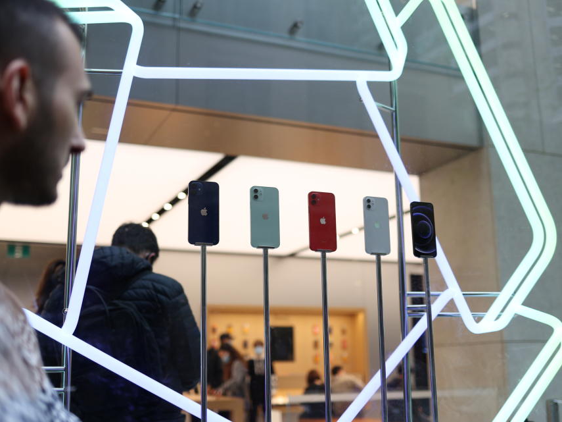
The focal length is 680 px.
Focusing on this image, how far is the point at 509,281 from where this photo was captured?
239cm

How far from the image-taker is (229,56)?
2174 millimetres

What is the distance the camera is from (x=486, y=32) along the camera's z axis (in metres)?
2.60

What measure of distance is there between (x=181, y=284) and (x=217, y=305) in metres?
0.17

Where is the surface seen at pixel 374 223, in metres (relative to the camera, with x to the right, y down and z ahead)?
(0.29, 0.04, 2.11)

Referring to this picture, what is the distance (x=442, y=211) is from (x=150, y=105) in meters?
1.07

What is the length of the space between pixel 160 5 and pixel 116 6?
148 millimetres

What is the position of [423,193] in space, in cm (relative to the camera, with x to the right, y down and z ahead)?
(48, -6, 231)

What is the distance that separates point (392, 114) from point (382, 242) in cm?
51

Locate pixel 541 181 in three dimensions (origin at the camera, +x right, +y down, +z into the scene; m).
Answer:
(0.98, -0.11, 2.55)

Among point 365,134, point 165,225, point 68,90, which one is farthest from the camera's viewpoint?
point 365,134

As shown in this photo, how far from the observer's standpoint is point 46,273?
1.85m

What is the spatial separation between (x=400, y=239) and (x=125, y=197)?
2.95ft

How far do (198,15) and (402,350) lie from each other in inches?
48.9

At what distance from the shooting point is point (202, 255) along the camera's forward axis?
5.46 ft

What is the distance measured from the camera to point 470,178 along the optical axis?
2.46 meters

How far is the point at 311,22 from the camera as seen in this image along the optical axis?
236 cm

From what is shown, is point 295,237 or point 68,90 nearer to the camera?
point 68,90

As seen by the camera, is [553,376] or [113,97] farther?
[553,376]

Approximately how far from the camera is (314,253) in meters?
2.13

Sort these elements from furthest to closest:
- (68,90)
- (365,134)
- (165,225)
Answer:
(365,134) → (165,225) → (68,90)

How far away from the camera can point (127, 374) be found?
1811 millimetres
